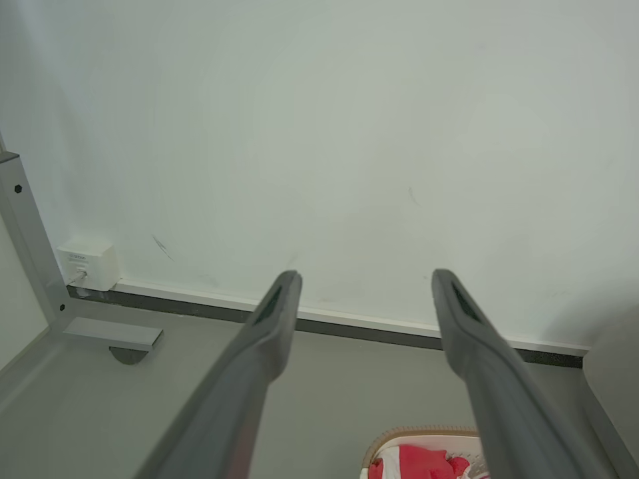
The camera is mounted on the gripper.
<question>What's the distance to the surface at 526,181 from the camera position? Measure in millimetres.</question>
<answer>536 mm</answer>
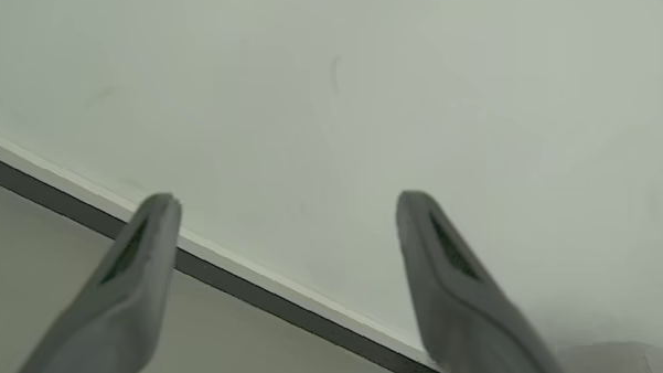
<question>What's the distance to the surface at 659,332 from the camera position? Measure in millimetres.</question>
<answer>828 mm</answer>
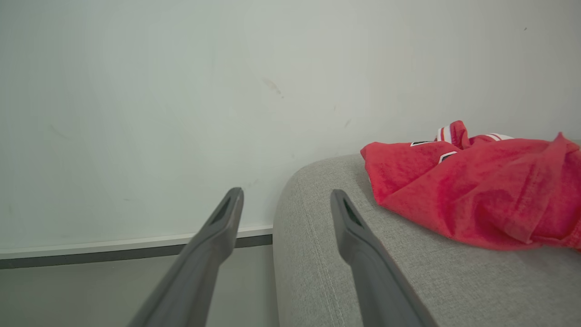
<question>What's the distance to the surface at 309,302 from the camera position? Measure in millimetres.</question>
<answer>199 mm</answer>
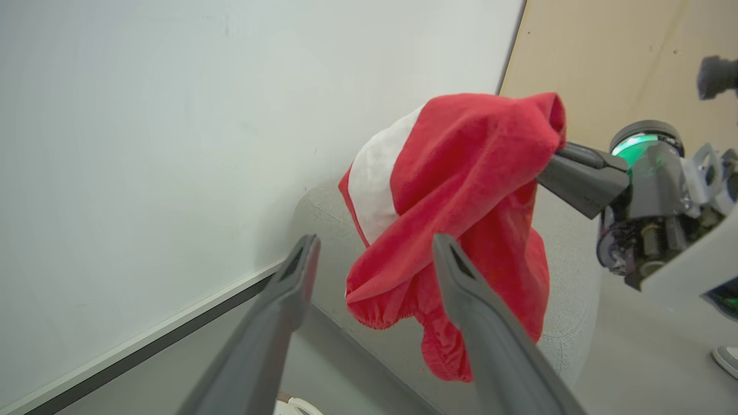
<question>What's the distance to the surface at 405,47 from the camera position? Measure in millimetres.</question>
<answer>832 mm</answer>
